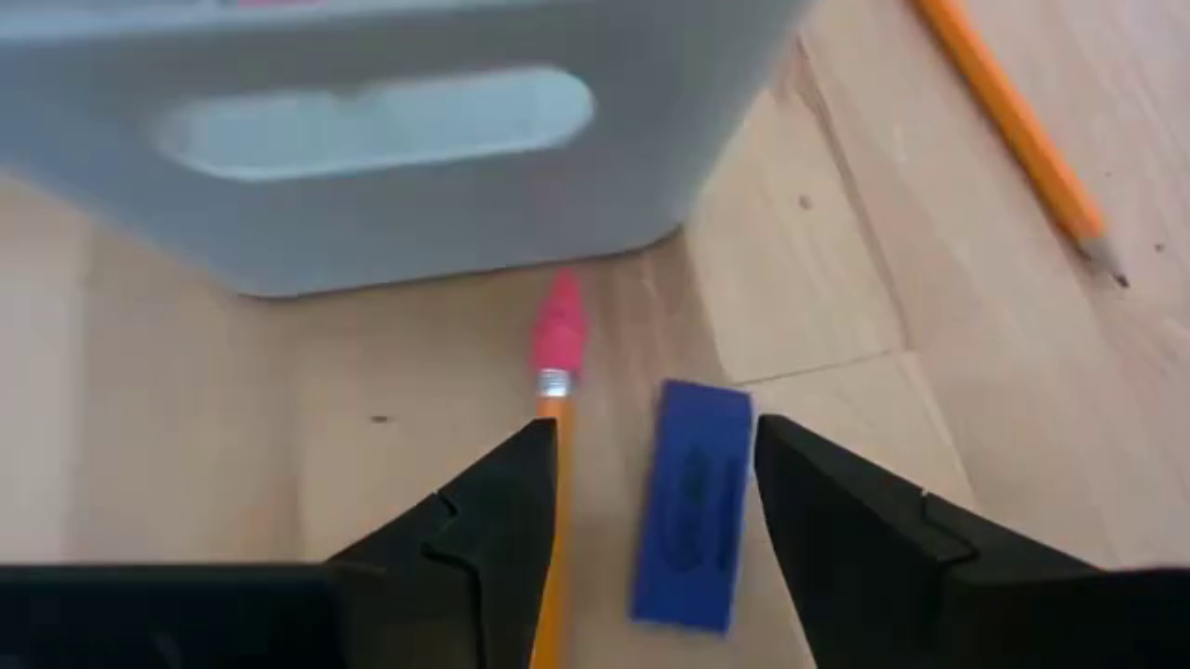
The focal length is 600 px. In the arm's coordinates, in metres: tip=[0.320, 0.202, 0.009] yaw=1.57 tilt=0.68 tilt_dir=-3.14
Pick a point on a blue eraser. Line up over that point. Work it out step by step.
Blue eraser: at (688, 560)
Where the gripper would land: (647, 455)
Error right in the picture ≈ 0.008 m
Error up in the picture ≈ -0.021 m
Picture right, in the arm's axes = (cos(yaw), sin(yaw)) = (cos(1.57), sin(1.57)) = (0.001, 1.000)
Picture up, in the arm's axes = (-sin(yaw), cos(yaw)) = (-1.000, 0.001)
Move = error right × picture right + error up × picture up = 0.008 × (0.001, 1.000) + (-0.021) × (-1.000, 0.001) = (0.021, 0.008) m
Goal = tip + move = (0.320, 0.202) + (0.021, 0.008) = (0.341, 0.210) m
Length of the move = √(0.021² + 0.008²) = 0.022 m
Lined up before the move (within 0.02 m)? 0.022 ≥ 0.02, so no
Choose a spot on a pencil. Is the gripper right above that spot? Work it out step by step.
Pencil: at (1060, 188)
Where the gripper would land: (647, 455)
Error right in the picture ≈ 0.110 m
Error up in the picture ≈ 0.069 m
Picture right, in the arm's axes = (cos(yaw), sin(yaw)) = (cos(1.57), sin(1.57)) = (0.001, 1.000)
Picture up, in the arm's axes = (-sin(yaw), cos(yaw)) = (-1.000, 0.001)
Move = error right × picture right + error up × picture up = 0.110 × (0.001, 1.000) + 0.069 × (-1.000, 0.001) = (-0.069, 0.110) m
Goal = tip + move = (0.320, 0.202) + (-0.069, 0.110) = (0.251, 0.312) m
Length of the move = √((-0.069)² + 0.110²) = 0.130 m
Lined up (within 0.02 m)? 0.130 ≥ 0.02, so no
